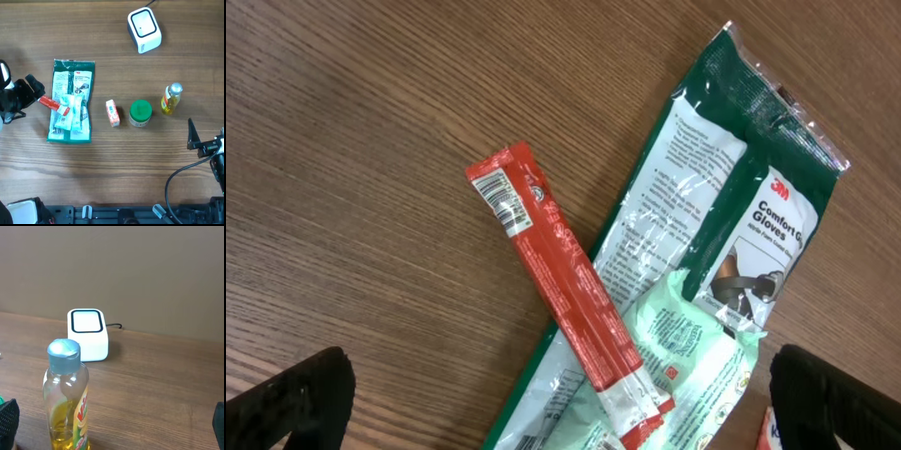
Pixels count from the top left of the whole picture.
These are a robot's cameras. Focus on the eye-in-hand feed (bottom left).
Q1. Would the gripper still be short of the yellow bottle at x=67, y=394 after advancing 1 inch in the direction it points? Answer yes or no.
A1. yes

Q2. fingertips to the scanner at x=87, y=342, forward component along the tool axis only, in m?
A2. 0.327 metres

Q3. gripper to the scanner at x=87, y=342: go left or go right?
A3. left

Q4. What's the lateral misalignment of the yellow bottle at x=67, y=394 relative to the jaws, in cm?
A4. left 4.8 centimetres

